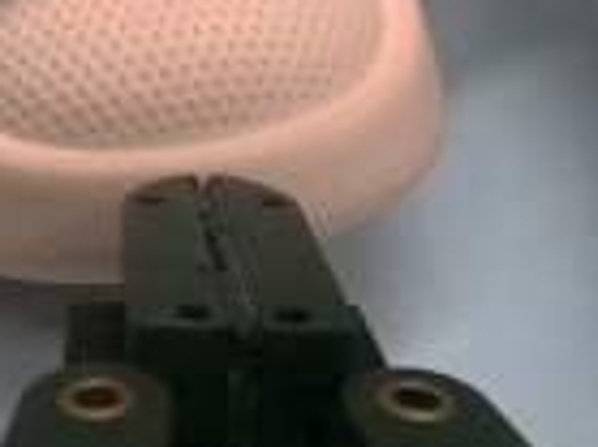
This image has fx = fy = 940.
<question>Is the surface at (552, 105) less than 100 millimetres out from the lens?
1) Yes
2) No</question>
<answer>2</answer>
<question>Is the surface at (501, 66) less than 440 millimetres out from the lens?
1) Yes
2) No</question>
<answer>1</answer>
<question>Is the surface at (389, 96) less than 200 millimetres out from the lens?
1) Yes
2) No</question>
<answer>1</answer>
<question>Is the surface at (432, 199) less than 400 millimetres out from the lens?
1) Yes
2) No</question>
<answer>1</answer>
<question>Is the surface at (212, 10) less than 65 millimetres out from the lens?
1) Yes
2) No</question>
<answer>2</answer>
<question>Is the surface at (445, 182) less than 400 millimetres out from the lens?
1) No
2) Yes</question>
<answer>2</answer>
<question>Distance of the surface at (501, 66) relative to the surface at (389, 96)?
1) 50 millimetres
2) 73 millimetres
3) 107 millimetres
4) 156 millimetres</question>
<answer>2</answer>
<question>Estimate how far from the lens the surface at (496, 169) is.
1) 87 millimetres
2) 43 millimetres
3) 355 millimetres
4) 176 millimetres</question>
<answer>4</answer>
